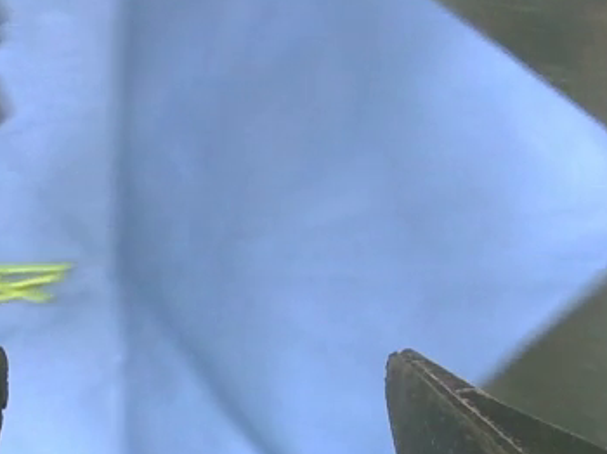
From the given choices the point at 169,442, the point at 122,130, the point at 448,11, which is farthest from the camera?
the point at 448,11

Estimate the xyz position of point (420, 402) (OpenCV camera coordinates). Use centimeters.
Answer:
(2.1, 3.3, 12.6)

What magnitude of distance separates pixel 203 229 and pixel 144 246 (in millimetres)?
46

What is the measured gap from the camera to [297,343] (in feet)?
1.620

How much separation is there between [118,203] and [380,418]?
9.80 inches

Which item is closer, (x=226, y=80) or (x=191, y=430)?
(x=191, y=430)

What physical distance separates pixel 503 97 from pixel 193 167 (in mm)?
236

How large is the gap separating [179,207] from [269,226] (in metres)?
0.069

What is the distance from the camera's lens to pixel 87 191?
0.500m

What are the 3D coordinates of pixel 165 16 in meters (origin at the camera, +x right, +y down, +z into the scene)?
(-0.107, -0.162, 0.527)

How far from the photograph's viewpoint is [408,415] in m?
0.134

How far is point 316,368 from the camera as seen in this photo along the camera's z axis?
49.2 cm

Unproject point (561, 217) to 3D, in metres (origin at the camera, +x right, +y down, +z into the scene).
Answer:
(0.186, -0.006, 0.522)

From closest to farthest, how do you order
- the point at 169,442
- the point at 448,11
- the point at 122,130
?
the point at 169,442 → the point at 122,130 → the point at 448,11

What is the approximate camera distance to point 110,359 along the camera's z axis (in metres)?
0.482

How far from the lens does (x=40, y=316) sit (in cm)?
48.2

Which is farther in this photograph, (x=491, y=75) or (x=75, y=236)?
(x=491, y=75)

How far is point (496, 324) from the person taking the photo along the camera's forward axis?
1.660 ft

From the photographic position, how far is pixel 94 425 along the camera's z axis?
0.474 meters

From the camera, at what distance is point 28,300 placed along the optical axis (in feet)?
1.584

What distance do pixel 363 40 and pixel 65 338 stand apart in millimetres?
315

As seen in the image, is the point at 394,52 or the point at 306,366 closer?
the point at 306,366

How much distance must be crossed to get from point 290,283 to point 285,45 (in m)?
0.180
